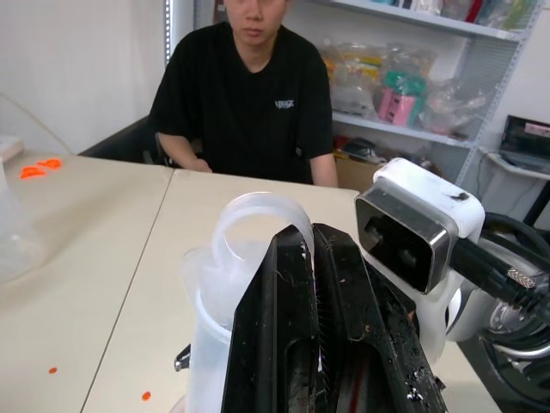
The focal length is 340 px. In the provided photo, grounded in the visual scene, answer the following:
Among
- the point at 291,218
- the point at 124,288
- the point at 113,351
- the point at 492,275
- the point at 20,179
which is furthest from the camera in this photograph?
the point at 20,179

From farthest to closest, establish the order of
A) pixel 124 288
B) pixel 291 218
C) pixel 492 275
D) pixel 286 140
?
pixel 286 140 > pixel 124 288 > pixel 492 275 > pixel 291 218

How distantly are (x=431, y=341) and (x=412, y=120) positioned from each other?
64.22 inches

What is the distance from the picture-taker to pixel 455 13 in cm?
142.5

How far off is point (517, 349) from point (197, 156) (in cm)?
94.5

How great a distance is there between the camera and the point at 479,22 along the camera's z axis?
4.737 ft

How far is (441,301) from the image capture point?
6.16 inches

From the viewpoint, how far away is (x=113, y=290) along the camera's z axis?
1.254ft

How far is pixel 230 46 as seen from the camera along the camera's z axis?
0.869 m

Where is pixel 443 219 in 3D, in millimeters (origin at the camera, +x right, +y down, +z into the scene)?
(62, 4, 125)

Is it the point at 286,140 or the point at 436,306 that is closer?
the point at 436,306

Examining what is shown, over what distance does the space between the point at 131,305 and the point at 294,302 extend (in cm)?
35.6

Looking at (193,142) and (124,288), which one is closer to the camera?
(124,288)

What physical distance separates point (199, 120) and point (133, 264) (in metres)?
0.649

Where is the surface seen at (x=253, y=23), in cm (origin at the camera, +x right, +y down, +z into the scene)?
(-4.5, -41.1, 75.2)

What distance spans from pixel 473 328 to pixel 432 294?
0.303 ft

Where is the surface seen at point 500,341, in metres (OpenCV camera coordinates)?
(0.151, 0.088, 0.223)

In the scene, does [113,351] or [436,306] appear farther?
[113,351]

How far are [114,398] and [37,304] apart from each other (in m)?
0.142

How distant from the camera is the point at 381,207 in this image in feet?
0.452

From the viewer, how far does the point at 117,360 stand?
0.311m

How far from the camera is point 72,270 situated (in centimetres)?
39.6

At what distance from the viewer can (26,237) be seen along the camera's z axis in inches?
15.14
